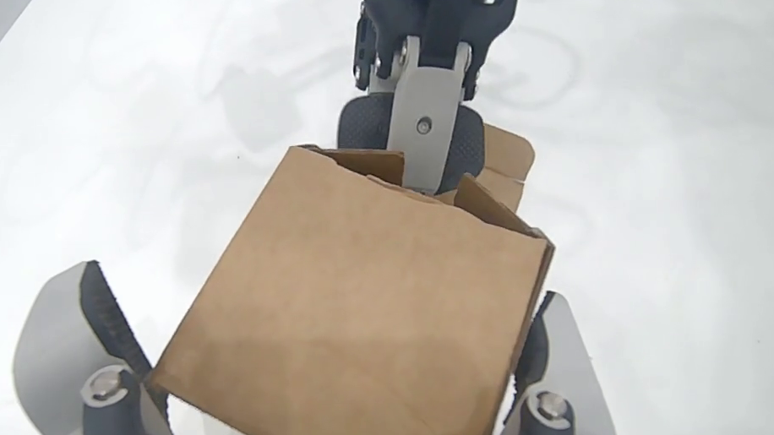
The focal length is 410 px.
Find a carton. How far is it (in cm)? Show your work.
Pixel: (361, 328)
Edge pixels: (233, 237), (506, 387)
Size in pixels = √((506 − 233)² + (387 − 237)²) = 311 px
Physical size ≈ 8.0 cm
Depth = focal length × physical size / size in pixels = 410 × 8.0 / 311 = 10.5 cm
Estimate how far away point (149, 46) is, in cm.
26.5
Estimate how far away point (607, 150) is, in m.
0.218
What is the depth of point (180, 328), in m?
0.103
